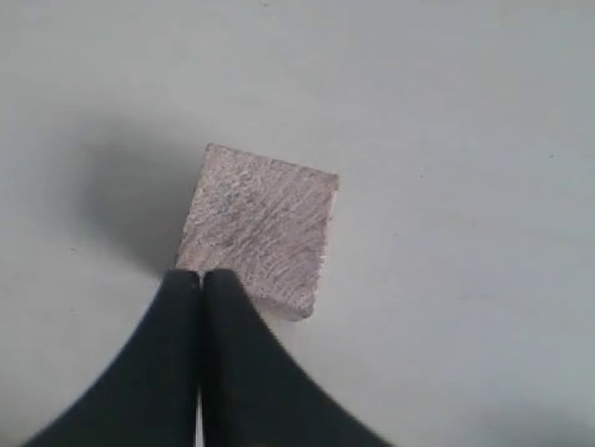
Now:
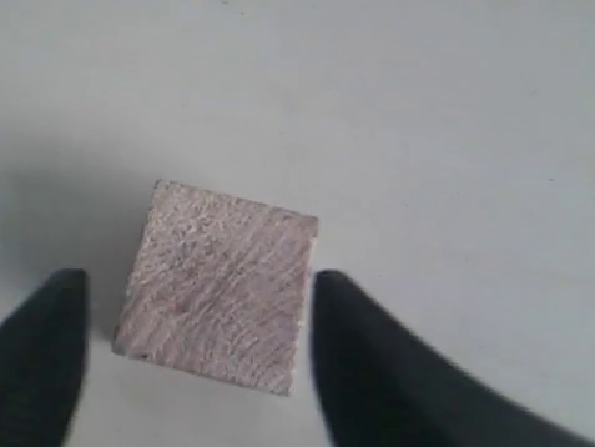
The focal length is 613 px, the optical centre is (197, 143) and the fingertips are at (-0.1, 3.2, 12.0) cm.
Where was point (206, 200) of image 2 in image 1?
[247, 160]
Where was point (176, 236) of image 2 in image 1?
[222, 188]
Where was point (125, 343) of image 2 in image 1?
[183, 268]
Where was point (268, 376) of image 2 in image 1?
[296, 296]
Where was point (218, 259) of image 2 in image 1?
[257, 207]
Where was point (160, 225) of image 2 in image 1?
[210, 179]
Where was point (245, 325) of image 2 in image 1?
[278, 257]
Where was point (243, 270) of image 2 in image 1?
[277, 215]
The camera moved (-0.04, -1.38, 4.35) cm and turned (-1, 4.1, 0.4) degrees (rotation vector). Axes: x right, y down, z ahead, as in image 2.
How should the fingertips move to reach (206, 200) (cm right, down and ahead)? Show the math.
Match in image 1: (247, 160)
Lens distortion: small
With the camera's turn undone = (247, 160) rotated by (1, -4.1, -0.4) degrees = (203, 149)
Shift in y = 149 - 200 = -51 px
Pixels from centre = 149 - 143 = 6 px
Depth = (focal length · move down - pixels from centre · move ahead) / shift = (613 · (-1.38) - 6 · 4.35) / (-51) = (-845.94 - 26.1) / (-51) = -872.04 / (-51) = 17.1 cm
Right of the camera = (x - centre x) · depth / focal length = (206 - 197) · 17.1 / 613 = 0.3 cm
Down from the camera = (y - centre y) · depth / focal length = (200 - 143) · 17.1 / 613 = 1.6 cm
From the fingertips = (right, down, depth) - fingertips = (0.3, 1.6, 17.1) - (-0.1, 3.2, 12.0) = (0.4, -1.6, 5.1) cm
Would closing now pinch that exact spot? no
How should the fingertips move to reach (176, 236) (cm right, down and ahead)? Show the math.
Match in image 1: (222, 188)
Lens distortion: small
With the camera's turn undone = (222, 188) rotated by (1, -4.1, -0.4) degrees = (178, 177)
Shift in y = 177 - 236 = -59 px
Pixels from centre = 177 - 143 = 34 px
Depth = (focal length · move down - pixels from centre · move ahead) / shift = (613 · (-1.38) - 34 · 4.35) / (-59) = (-845.94 - 147.9) / (-59) = -993.84 / (-59) = 16.8 cm
Right of the camera = (x - centre x) · depth / focal length = (176 - 197) · 16.8 / 613 = -0.6 cm
Down from the camera = (y - centre y) · depth / focal length = (236 - 143) · 16.8 / 613 = 2.5 cm
From the fingertips = (right, down, depth) - fingertips = (-0.6, 2.5, 16.8) - (-0.1, 3.2, 12.0) = (-0.5, -0.7, 4.8) cm
Would closing now pinch that exact spot? no
